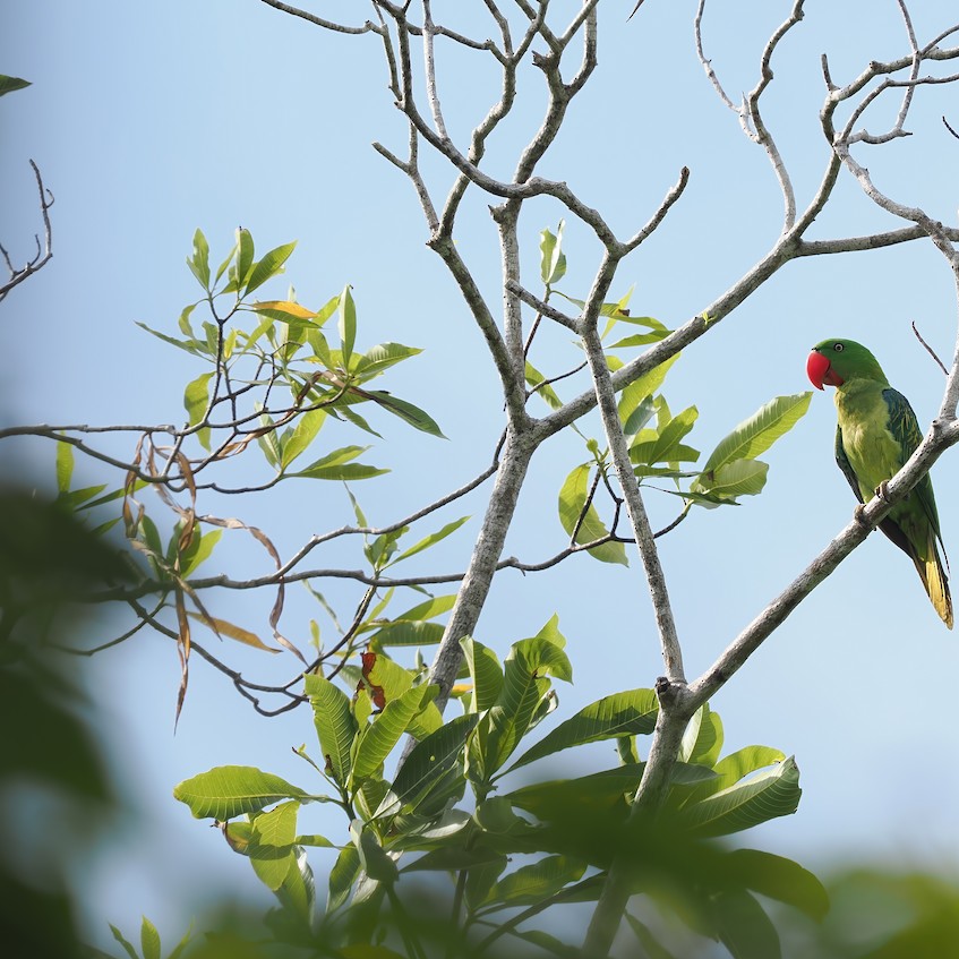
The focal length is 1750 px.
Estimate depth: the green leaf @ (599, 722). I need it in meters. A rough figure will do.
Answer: Approximately 1.90 m.
